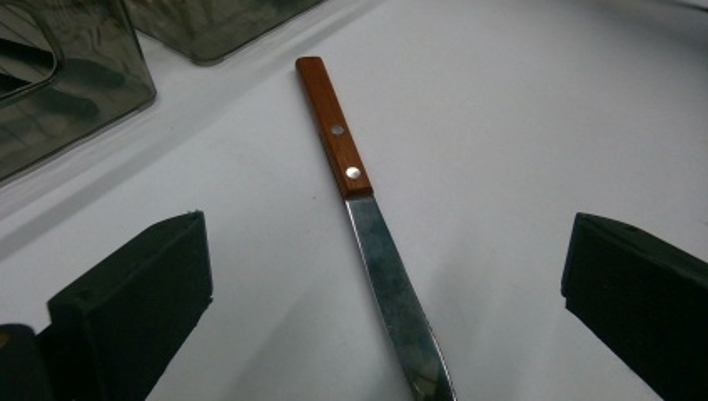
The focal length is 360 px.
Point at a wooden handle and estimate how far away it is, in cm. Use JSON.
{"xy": [334, 136], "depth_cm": 16.8}
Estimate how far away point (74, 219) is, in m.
0.14
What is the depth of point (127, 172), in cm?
15.4
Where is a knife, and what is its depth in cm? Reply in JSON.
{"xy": [411, 336], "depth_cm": 12.2}
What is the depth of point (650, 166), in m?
0.20
